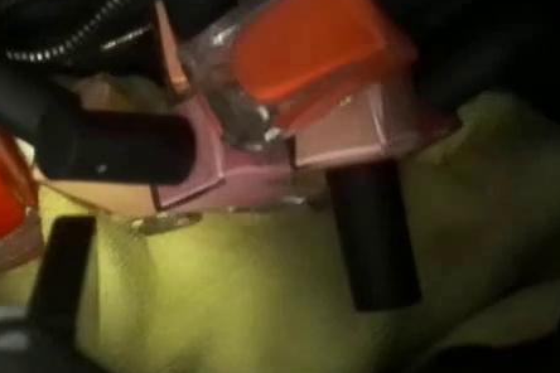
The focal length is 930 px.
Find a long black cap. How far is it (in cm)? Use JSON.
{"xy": [367, 192], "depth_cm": 21.5}
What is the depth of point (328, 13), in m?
0.19
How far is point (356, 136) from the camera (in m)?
0.21
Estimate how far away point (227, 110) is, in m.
0.21
